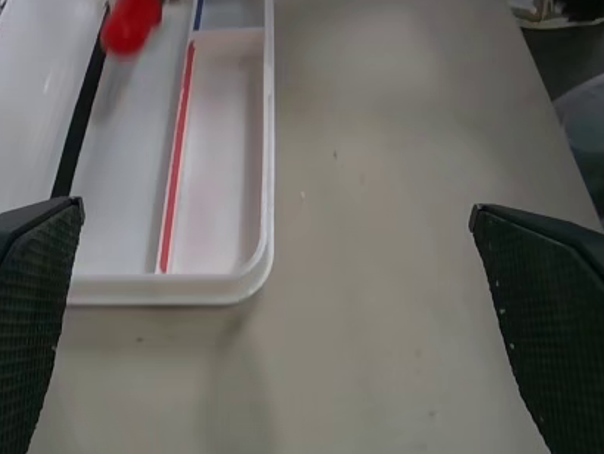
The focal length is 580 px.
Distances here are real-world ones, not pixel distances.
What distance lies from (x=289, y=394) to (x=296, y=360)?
0.037ft

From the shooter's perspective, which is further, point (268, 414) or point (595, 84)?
point (595, 84)

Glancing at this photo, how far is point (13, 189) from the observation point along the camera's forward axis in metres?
0.205

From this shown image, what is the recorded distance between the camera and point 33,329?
7.7 cm

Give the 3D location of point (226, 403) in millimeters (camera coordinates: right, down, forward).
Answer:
(-24, 55, 186)

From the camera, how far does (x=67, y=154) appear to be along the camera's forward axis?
0.229 m

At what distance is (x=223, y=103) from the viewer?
0.258m

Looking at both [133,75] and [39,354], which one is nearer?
[39,354]

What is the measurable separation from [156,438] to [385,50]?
202 millimetres

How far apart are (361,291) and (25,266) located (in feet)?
0.483

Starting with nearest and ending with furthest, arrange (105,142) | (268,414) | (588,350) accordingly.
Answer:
(588,350), (268,414), (105,142)

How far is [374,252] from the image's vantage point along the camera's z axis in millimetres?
219

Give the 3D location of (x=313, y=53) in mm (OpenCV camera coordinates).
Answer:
(5, -84, 280)

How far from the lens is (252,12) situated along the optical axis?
0.973 feet

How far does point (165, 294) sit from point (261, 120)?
9.1 centimetres

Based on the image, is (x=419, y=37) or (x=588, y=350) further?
(x=419, y=37)

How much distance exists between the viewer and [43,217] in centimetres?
8.4

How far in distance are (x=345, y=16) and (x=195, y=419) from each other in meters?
0.212

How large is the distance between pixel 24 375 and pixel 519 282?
2.84 inches

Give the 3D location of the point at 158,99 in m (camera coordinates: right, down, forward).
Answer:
(-0.066, -0.058, 0.259)

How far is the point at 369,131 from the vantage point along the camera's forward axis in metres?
0.253

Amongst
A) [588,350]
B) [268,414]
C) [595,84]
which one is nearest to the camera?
[588,350]

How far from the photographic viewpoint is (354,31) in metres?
0.291
